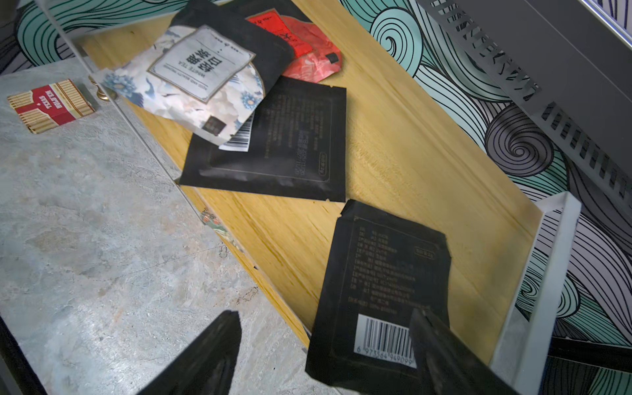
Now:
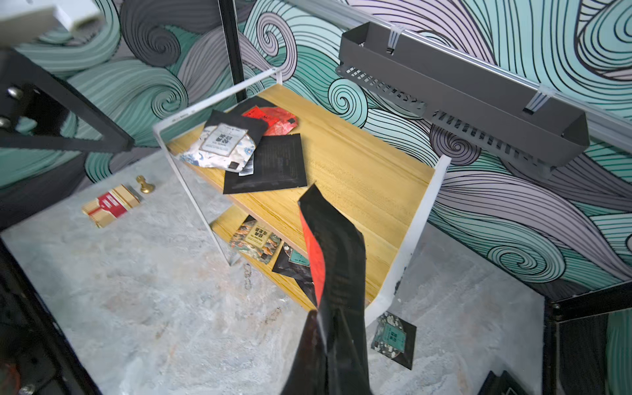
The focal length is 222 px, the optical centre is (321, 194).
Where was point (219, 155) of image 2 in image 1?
[188, 96]
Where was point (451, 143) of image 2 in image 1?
[513, 145]
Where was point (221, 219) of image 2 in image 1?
hidden
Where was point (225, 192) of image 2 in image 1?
[184, 179]
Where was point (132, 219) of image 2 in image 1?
[81, 133]
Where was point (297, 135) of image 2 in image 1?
[341, 91]
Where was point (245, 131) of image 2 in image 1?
[249, 57]
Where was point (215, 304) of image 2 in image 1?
[180, 268]
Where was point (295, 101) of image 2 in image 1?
[340, 21]
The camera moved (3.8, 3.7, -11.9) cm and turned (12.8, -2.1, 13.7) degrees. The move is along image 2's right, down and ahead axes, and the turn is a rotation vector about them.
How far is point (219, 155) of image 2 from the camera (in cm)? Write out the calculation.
Same point in image 1: (188, 96)
Lens distortion: small
Without the rotation = (188, 96) rotated by (-12.8, 2.1, -13.7) degrees = (193, 182)
Disparity in y = 182 - 155 = 27 px
Pixels from centre = 182 - 194 = -12 px
Depth = (focal length · move down - pixels from centre · move ahead) / disparity = (222 · 3.7 - (-12) · (-11.9)) / 27 = (821.4 - 142.8) / 27 = 678.6 / 27 = 25.1 cm
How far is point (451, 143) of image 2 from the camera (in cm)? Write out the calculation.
Same point in image 1: (513, 145)
Lens distortion: small
Without the rotation = (513, 145) rotated by (-12.8, 2.1, -13.7) degrees = (507, 150)
Disparity in x = 507 - 451 = 56 px
Pixels from centre = 507 - 321 = 186 px
Depth = (focal length · move right - pixels from centre · move ahead) / disparity = (222 · 3.8 - 186 · (-11.9)) / 56 = (843.6 - (-2213.4)) / 56 = 3057 / 56 = 54.6 cm
